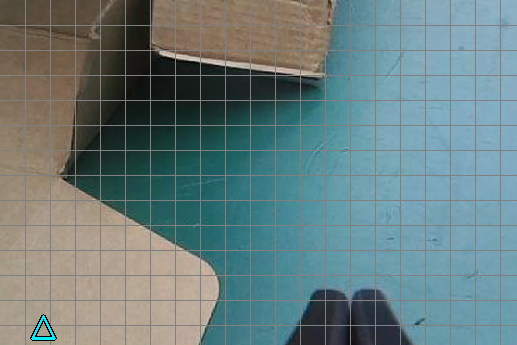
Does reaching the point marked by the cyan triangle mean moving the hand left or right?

Left

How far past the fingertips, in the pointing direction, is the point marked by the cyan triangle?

11.9 cm

